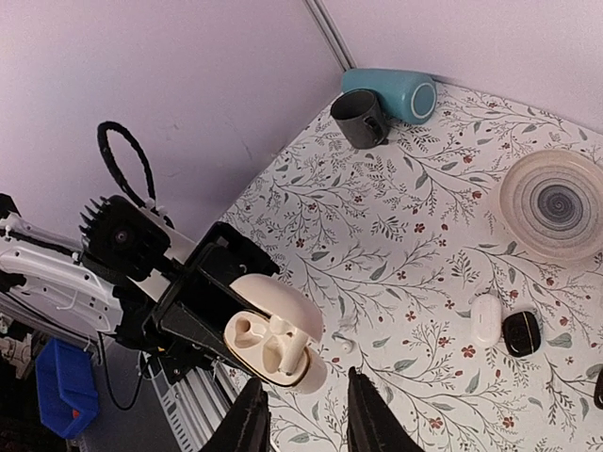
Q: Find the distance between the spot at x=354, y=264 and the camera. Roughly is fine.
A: Close to 49 centimeters.
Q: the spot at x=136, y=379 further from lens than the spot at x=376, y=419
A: yes
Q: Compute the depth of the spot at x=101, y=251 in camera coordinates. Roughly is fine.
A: About 15 centimeters.
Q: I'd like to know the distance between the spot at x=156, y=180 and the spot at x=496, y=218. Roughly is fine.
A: It comes to 66 centimeters.
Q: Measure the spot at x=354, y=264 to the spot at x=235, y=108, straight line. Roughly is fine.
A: My estimate is 45 centimeters.
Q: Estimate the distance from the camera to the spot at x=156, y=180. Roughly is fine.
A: Approximately 66 centimeters.
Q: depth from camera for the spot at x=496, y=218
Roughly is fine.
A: Roughly 41 centimeters from the viewpoint.
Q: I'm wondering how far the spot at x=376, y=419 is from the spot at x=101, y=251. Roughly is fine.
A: I'd say 15 centimeters.
